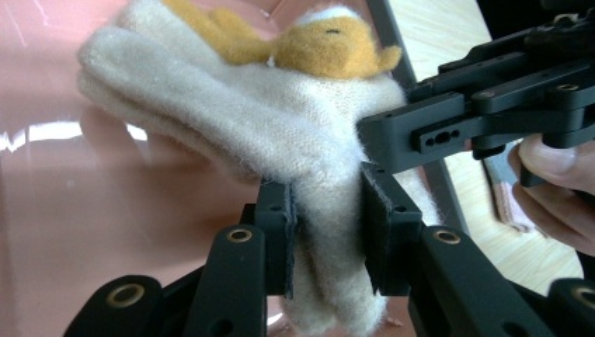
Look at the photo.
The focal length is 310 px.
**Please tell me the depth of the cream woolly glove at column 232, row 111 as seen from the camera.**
8.7 centimetres

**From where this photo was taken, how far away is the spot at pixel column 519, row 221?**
38.1 centimetres

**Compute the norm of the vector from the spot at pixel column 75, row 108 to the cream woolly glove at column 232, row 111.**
11.2 centimetres

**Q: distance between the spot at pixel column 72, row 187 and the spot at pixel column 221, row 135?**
10.2 centimetres

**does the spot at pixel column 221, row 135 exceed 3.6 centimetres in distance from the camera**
yes

